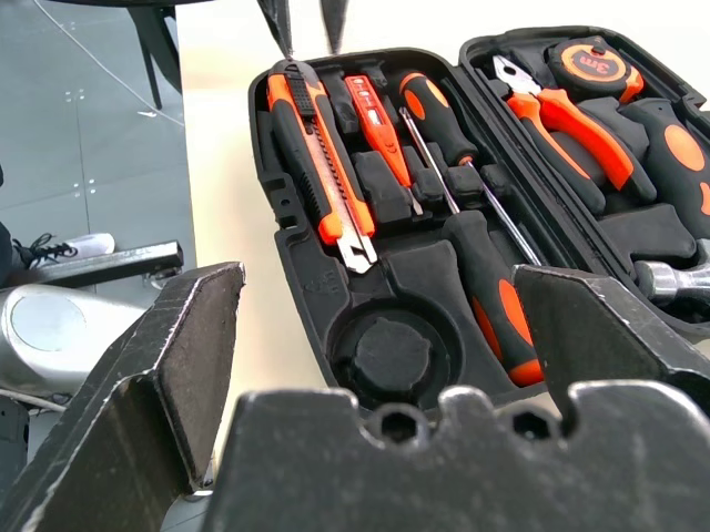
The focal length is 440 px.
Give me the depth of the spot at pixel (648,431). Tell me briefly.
Around 4.7 centimetres.
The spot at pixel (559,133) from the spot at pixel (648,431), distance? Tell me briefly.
Around 26.8 centimetres.
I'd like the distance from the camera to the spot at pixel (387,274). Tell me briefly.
Roughly 21.3 centimetres.
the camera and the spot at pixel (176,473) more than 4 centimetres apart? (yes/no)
Yes
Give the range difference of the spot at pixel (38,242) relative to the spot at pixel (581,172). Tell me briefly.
Roughly 80.6 centimetres farther from the camera.
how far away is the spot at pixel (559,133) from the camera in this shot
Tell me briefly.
The depth is 27.5 centimetres.
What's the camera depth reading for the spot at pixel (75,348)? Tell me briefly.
35.1 centimetres, roughly.
